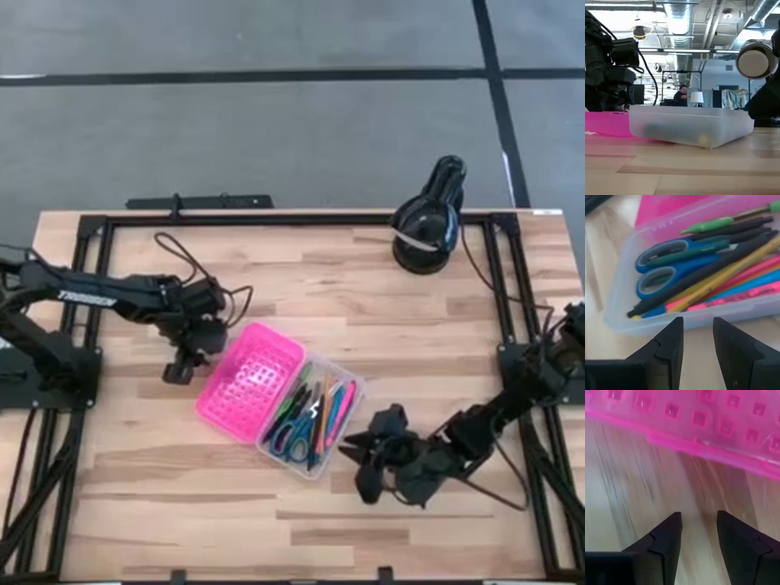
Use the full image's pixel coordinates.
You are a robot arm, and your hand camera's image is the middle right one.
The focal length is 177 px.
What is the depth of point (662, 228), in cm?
21.7
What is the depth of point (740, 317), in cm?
13.8
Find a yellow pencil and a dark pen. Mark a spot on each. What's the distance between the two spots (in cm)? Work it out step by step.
Yellow pencil: pixel (762, 249), depth ≈ 14.4 cm
Dark pen: pixel (714, 265), depth ≈ 15.1 cm
Difference across the image ≈ 4.0 cm
Depth difference = 15.1 - 14.4 = 0.7 cm
Total distance = √(difference across the image² + depth difference²) = √(4.0² + 0.7²) = 4.1 cm
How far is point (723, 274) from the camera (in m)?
0.144
